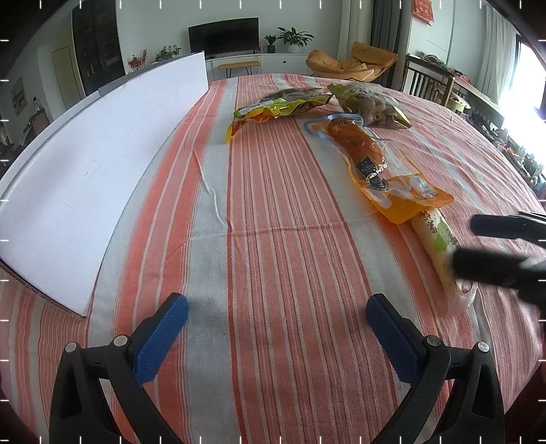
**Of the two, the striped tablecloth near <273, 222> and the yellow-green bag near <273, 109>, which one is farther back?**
The yellow-green bag

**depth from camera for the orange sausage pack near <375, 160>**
174 mm

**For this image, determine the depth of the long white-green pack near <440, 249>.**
118 mm

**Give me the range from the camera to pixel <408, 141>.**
235 mm

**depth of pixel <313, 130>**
229 mm

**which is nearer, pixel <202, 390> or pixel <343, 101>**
Pixel <202, 390>

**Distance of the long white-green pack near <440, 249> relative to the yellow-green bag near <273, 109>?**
217 mm

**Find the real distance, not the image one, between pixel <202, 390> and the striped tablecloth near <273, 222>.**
118 mm

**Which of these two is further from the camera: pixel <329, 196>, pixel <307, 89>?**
Pixel <307, 89>

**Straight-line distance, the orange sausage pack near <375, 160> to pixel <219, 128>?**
194 mm

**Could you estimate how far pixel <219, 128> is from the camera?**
243 mm

